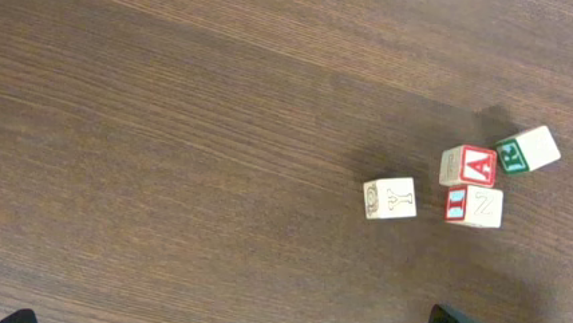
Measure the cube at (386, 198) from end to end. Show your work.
Real span: about 3.9 cm
Endpoints: (364, 200), (413, 196)
Span in pixels = sqrt((413 - 364)^2 + (200 - 196)^2) = 49 px
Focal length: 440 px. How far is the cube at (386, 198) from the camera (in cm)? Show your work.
Depth = focal length * real span / span in pixels = 440 * 3.9 / 49 = 35.0 cm
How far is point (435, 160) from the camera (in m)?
0.381
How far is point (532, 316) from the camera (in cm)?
37.1
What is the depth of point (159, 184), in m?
0.358
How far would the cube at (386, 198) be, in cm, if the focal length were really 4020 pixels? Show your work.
Depth = focal length * real span / span in pixels = 4020 * 3.9 / 49 = 320.0 cm
